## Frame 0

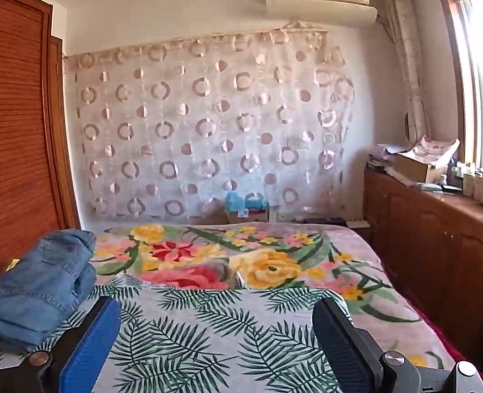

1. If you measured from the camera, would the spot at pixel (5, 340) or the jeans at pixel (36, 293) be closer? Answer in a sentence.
That would be the spot at pixel (5, 340).
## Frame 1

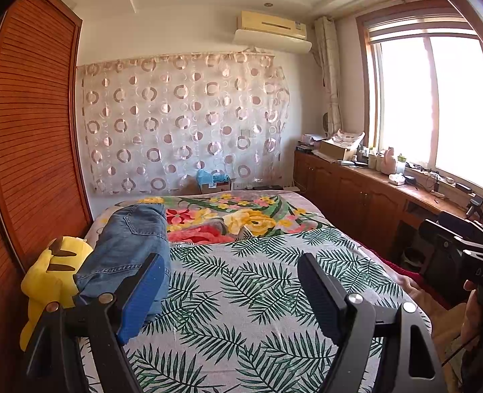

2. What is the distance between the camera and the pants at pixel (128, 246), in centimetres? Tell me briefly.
About 34.0 centimetres.
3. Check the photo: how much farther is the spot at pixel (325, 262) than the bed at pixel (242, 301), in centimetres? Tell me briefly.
About 11.2 centimetres further away.
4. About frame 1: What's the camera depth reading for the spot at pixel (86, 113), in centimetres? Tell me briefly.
148.6 centimetres, roughly.
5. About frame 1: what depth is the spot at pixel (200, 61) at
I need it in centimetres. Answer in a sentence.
It's roughly 166.9 centimetres from the lens.
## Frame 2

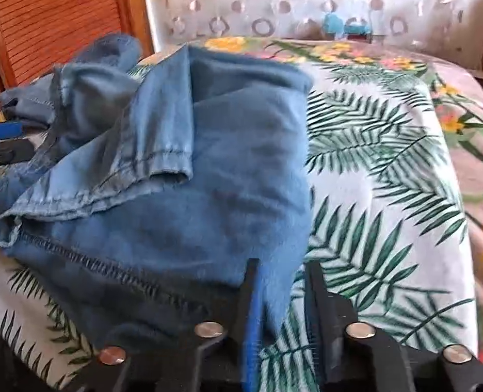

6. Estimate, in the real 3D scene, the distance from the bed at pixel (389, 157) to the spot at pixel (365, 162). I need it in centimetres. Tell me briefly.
Just about 2.7 centimetres.
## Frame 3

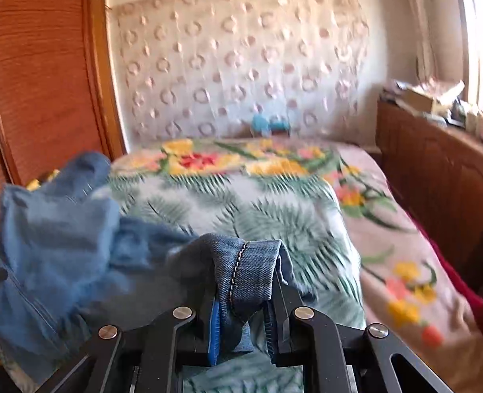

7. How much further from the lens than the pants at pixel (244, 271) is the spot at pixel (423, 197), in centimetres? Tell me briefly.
Close to 111.6 centimetres.
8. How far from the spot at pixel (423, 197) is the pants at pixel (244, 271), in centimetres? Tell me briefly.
Looks like 156.7 centimetres.
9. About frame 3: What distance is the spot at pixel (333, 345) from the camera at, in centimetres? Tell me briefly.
6.0 centimetres, roughly.
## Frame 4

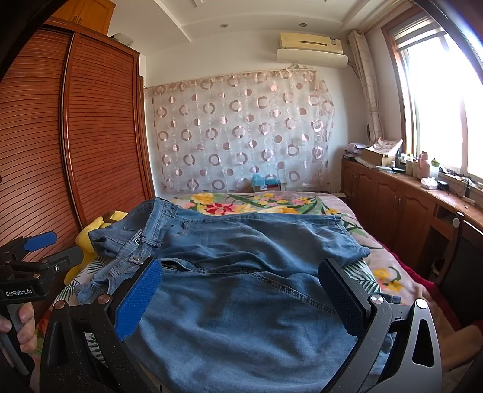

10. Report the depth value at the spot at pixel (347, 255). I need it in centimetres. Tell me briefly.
Looks like 27.1 centimetres.
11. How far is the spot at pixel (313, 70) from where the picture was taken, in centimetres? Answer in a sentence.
The spot at pixel (313, 70) sits about 159.9 centimetres away.
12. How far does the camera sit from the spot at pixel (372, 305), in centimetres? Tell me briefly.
Approximately 6.2 centimetres.
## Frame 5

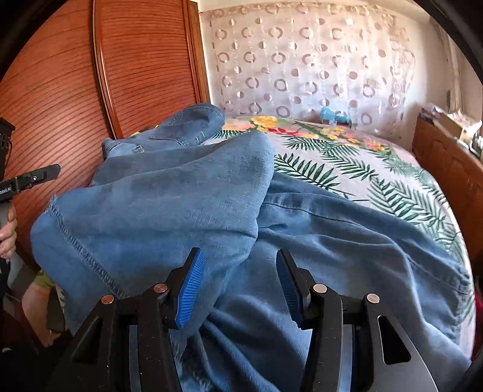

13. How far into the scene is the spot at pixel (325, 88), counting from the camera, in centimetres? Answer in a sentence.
I'd say 144.1 centimetres.
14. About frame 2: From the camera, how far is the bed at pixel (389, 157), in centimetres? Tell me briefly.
Close to 28.7 centimetres.
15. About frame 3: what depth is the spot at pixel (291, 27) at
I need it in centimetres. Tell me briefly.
Looks like 160.9 centimetres.
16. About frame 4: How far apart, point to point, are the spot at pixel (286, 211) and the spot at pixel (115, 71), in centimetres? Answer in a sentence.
It's about 149.1 centimetres.
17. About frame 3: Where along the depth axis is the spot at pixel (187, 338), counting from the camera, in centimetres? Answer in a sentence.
I'd say 6.8 centimetres.
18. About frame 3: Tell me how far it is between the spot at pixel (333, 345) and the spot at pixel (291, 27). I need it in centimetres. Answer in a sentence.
I get 210.8 centimetres.
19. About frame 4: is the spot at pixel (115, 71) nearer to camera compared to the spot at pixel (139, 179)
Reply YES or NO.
YES
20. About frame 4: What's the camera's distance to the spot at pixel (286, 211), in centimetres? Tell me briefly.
Roughly 115.1 centimetres from the viewpoint.
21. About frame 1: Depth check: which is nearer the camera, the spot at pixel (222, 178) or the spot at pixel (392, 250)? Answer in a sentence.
The spot at pixel (392, 250) is nearer.
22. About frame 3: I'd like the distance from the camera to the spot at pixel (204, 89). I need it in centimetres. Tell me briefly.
Roughly 196.3 centimetres from the viewpoint.
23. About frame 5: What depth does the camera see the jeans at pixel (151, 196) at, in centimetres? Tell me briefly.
Close to 16.0 centimetres.
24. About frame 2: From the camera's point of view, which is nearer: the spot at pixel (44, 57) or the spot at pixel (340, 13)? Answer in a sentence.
The spot at pixel (44, 57) is in front.
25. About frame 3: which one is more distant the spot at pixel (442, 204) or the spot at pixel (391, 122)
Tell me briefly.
Looks like the spot at pixel (391, 122).
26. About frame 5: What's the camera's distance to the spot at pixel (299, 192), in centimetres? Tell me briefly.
Depth: 20.5 centimetres.
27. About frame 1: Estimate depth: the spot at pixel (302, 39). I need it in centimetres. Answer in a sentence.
It's 165.7 centimetres away.
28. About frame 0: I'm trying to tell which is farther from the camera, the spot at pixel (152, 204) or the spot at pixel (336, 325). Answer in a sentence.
It's the spot at pixel (152, 204).
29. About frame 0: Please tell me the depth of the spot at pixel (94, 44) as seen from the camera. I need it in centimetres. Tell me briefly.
Roughly 185.2 centimetres from the viewpoint.
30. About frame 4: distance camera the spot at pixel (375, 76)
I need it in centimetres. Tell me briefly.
Around 122.8 centimetres.
